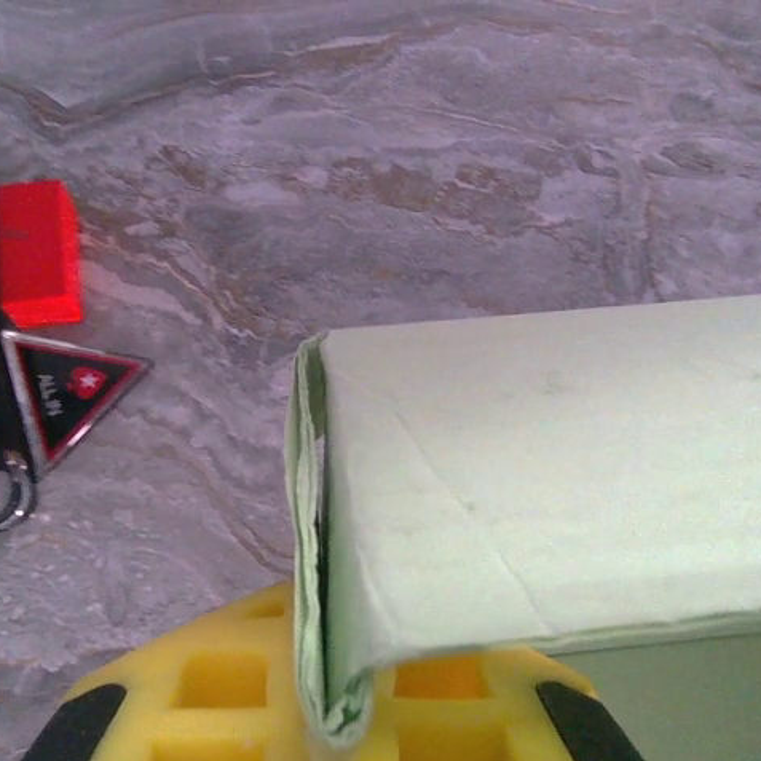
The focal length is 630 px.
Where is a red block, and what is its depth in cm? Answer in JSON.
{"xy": [39, 227], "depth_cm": 27.9}
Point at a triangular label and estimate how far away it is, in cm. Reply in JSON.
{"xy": [70, 383], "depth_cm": 28.4}
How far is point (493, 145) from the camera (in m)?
0.355
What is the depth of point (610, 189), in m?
0.356
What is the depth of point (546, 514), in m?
0.061
